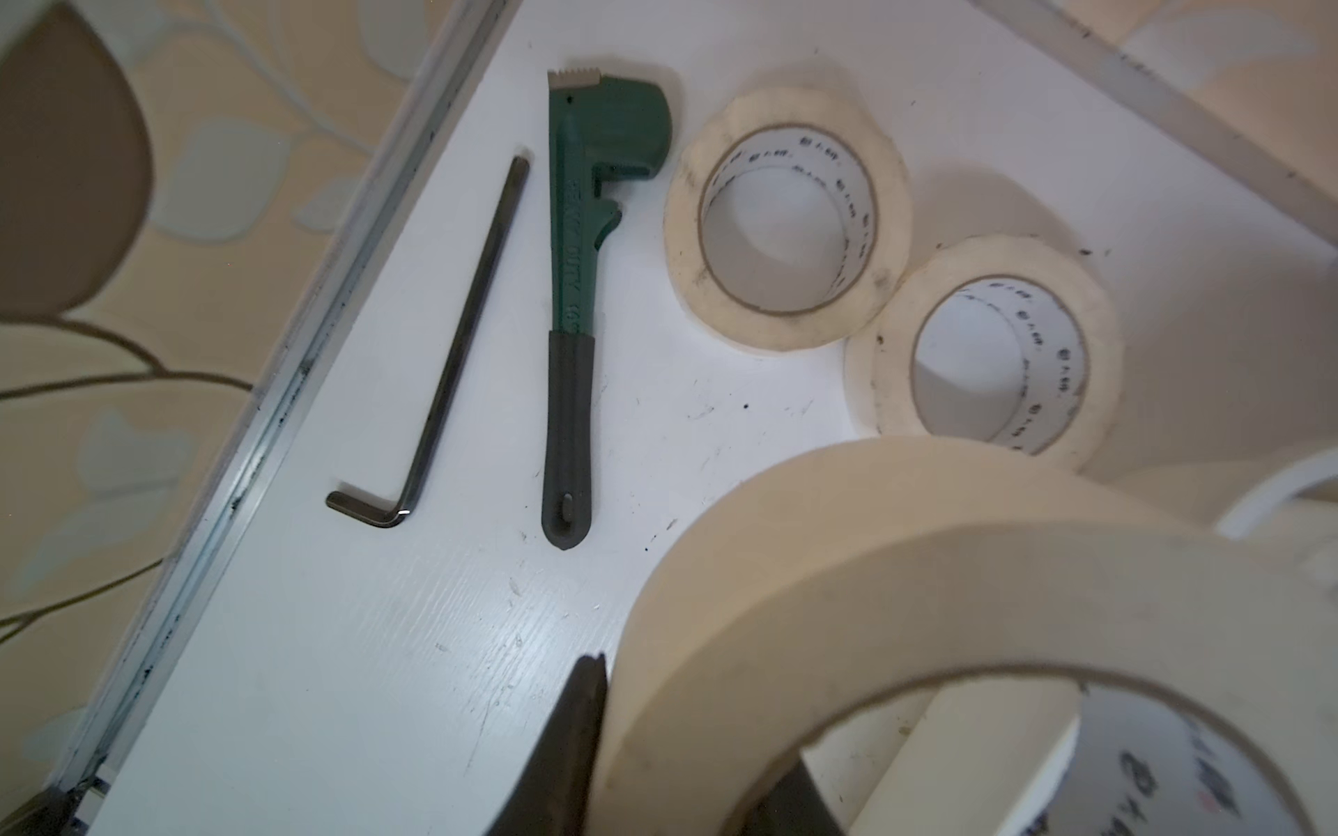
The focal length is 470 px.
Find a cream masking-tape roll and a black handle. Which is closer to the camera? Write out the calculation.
Cream masking-tape roll: at (801, 132), depth: about 21.2 cm
Black handle: at (568, 512), depth: about 25.0 cm
Depths: 21.2 < 25.0
Closer to the camera: cream masking-tape roll
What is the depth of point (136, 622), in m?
0.309
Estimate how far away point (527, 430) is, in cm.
25.6
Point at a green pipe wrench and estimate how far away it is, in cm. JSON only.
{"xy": [610, 132], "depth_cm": 22.5}
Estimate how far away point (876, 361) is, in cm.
21.4
